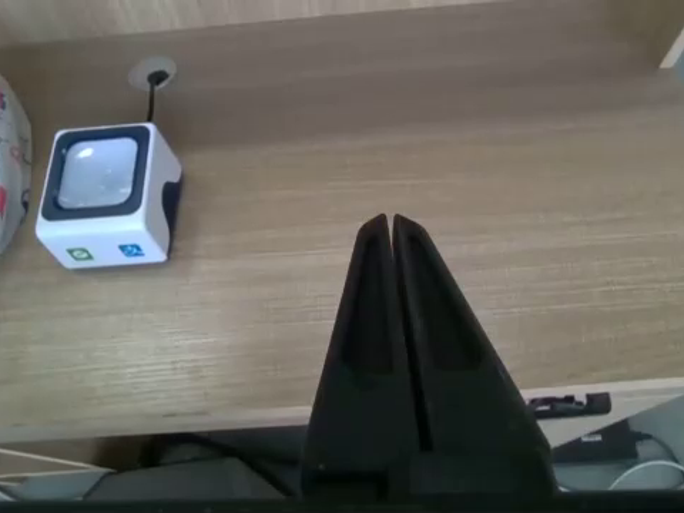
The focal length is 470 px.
Q: Is the distance from the camera to the spot at pixel (526, 275) greater than the distance to the spot at pixel (423, 110)? (yes/no)
A: No
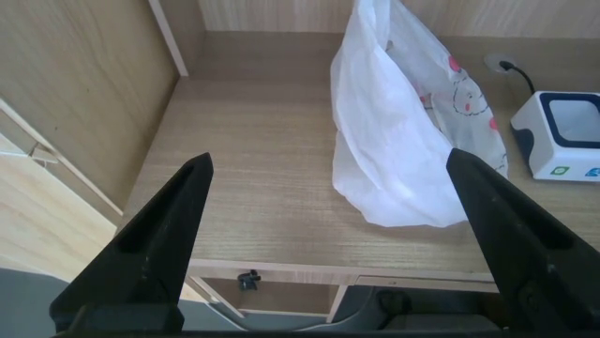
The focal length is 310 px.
Q: Is the distance from the camera to the spot at pixel (407, 136) greater than the distance to the spot at pixel (505, 275)? (yes/no)
A: Yes
